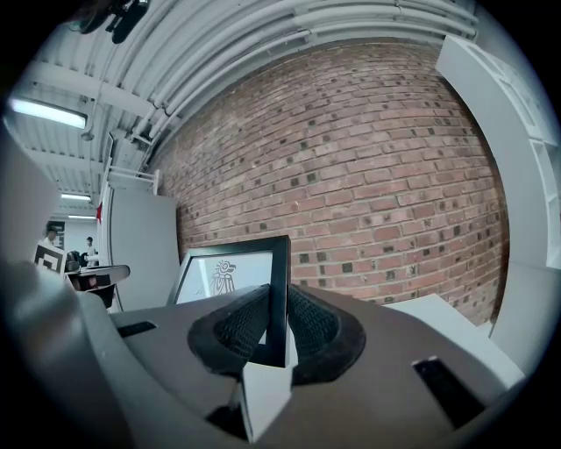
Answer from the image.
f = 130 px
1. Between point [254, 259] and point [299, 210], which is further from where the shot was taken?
Point [299, 210]
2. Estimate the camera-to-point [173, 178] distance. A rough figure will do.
Approx. 109cm
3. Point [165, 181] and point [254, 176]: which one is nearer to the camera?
Point [254, 176]
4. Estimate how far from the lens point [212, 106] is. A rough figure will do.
Approx. 92cm
